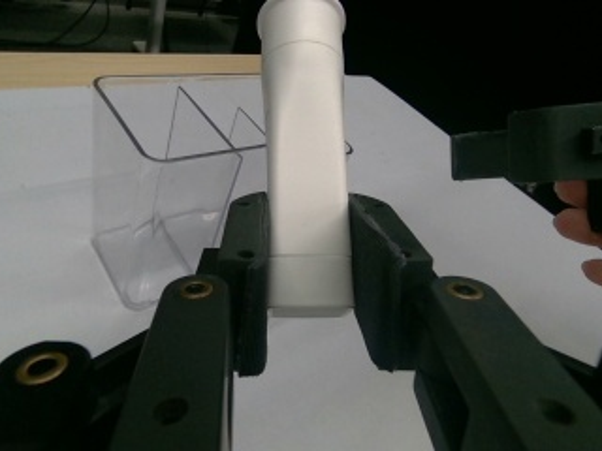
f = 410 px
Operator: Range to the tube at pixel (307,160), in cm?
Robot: 9.2
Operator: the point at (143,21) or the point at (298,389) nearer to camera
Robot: point at (298,389)
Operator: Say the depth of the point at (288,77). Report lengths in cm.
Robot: 9.9
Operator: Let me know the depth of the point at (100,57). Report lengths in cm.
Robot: 41.5
